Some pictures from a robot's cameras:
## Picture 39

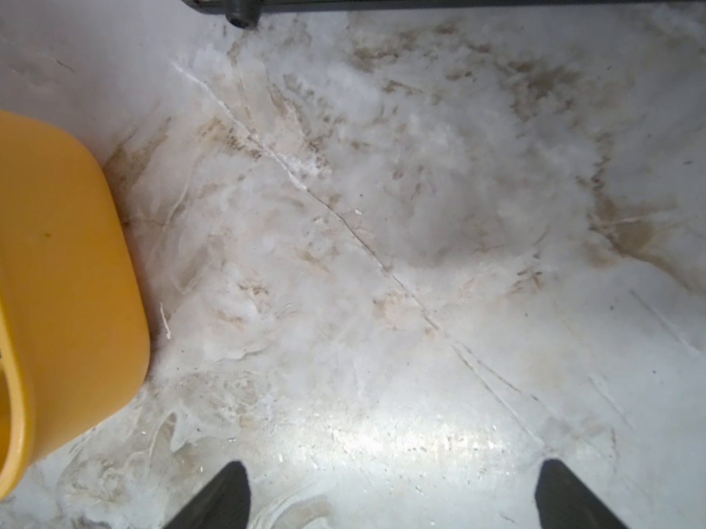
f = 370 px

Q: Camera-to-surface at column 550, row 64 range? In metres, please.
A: That's 0.125 meters.
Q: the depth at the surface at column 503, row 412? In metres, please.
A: I'd say 0.143 meters.
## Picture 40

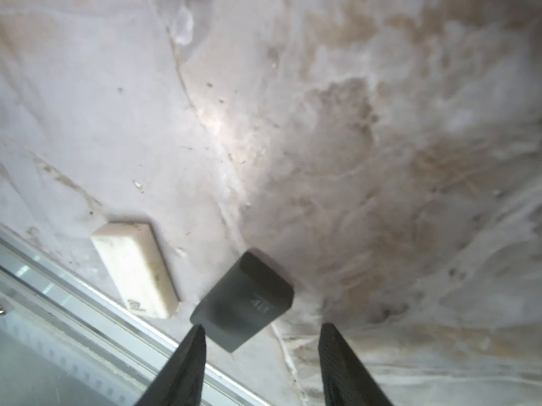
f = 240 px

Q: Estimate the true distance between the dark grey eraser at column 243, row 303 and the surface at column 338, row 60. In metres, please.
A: Estimated: 0.083 meters.
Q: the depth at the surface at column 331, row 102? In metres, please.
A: Somewhere near 0.065 meters.
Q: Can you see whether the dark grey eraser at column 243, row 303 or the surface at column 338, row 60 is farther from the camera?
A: The dark grey eraser at column 243, row 303.
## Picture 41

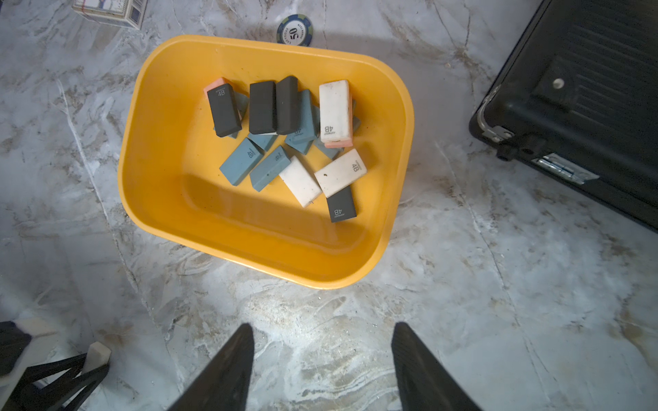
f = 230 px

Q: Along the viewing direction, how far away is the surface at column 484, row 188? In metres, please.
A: It's roughly 0.208 meters from the lens.
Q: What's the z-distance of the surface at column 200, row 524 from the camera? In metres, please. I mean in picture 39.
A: Roughly 0.076 meters from the viewpoint.
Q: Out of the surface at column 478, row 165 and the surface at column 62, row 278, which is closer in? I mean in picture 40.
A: The surface at column 478, row 165 is closer.
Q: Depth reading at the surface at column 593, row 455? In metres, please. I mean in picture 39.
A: It's roughly 0.132 meters from the lens.
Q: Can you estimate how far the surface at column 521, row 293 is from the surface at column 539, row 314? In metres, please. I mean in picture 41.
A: 0.021 meters or so.
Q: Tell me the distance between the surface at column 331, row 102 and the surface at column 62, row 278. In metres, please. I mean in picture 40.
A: That's roughly 0.172 meters.
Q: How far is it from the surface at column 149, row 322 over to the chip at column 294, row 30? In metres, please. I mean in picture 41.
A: Straight line: 0.355 meters.
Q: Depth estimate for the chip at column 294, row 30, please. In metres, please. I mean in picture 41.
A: Roughly 0.247 meters from the viewpoint.
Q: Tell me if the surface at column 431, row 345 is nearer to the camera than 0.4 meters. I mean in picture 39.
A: yes
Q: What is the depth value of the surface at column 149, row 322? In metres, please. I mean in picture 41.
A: Somewhere near 0.278 meters.
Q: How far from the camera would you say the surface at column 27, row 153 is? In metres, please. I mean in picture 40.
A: Estimated at 0.102 meters.
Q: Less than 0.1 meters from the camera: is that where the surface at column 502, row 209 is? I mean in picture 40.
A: yes
